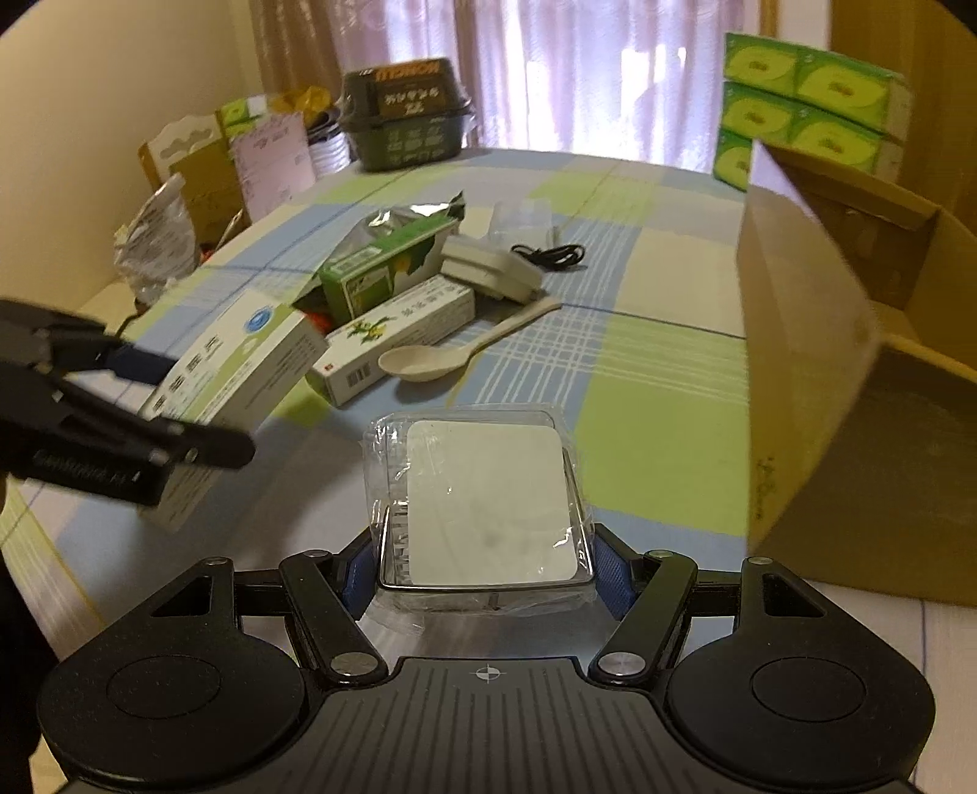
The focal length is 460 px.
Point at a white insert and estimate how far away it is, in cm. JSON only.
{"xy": [486, 489], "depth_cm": 13.0}
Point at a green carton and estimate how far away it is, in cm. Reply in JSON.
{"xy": [367, 276], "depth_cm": 29.7}
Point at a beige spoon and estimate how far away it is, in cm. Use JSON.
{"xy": [415, 362], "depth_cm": 27.6}
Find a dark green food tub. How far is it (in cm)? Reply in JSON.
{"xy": [405, 114], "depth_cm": 55.2}
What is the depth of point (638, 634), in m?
0.06
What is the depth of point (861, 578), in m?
0.15
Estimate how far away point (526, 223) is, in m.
0.44
